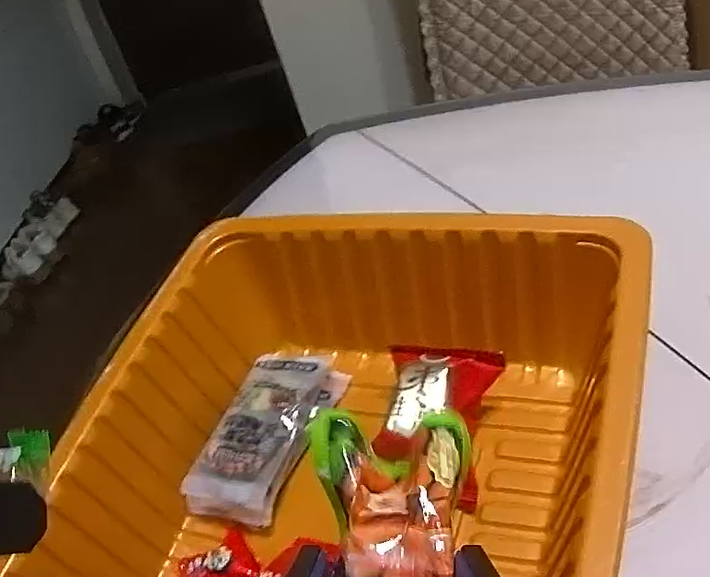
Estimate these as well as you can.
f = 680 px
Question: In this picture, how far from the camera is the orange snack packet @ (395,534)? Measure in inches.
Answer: 5.3 in

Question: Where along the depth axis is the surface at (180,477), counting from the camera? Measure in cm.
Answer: 29.7 cm

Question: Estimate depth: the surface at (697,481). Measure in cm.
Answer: 24.3 cm

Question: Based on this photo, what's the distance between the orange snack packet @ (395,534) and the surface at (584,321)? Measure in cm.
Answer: 17.8 cm

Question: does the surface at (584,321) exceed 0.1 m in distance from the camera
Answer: Yes

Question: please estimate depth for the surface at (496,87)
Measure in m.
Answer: 1.099 m

